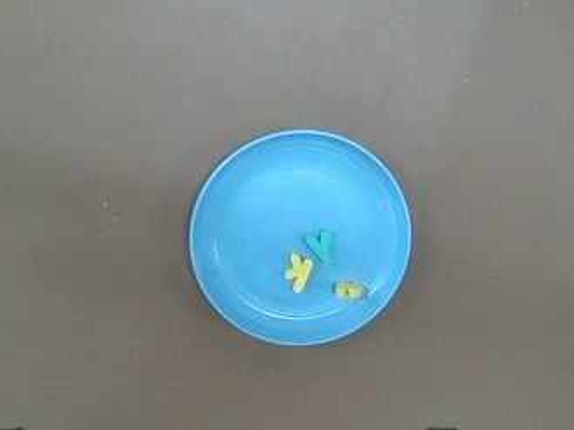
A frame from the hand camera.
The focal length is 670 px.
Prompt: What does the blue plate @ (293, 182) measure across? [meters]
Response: 0.198 meters

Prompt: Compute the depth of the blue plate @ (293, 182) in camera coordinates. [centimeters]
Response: 61.1 centimeters

